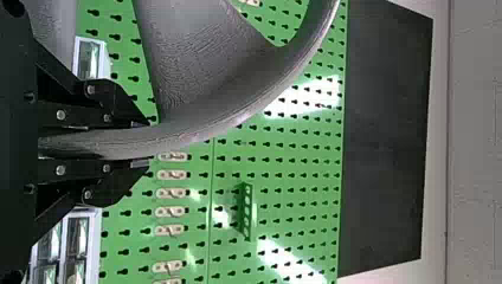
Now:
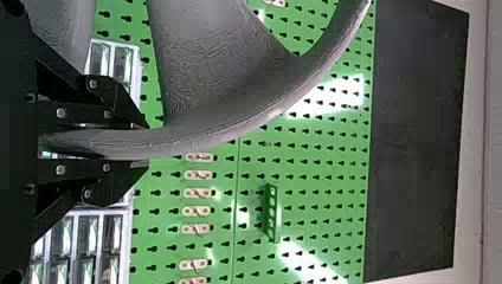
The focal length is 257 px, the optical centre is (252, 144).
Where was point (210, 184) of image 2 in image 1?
[184, 183]
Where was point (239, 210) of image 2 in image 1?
[215, 209]
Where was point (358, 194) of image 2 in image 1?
[332, 192]
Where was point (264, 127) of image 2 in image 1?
[239, 126]
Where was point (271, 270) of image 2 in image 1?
[248, 269]
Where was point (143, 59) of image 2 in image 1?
[112, 55]
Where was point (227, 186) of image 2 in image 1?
[202, 185]
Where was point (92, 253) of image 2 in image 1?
[55, 259]
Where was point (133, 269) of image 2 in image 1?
[102, 274]
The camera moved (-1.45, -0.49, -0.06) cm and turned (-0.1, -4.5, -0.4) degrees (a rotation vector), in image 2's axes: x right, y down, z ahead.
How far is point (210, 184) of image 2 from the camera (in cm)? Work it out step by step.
Same point in image 1: (184, 183)
Lens distortion: small
Corrected for the turn = (184, 183) rotated by (0.1, 4.5, 0.4) degrees = (205, 181)
Shift in x = 205 - 210 = -5 px, too small to triangulate
Estimated depth ≈ 71.7 cm
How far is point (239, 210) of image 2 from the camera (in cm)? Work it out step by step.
Same point in image 1: (215, 209)
Lens distortion: small
Corrected for the turn = (215, 209) rotated by (0.1, 4.5, 0.4) degrees = (235, 208)
Shift in x = 235 - 239 = -4 px, too small to triangulate
Estimated depth ≈ 75.0 cm
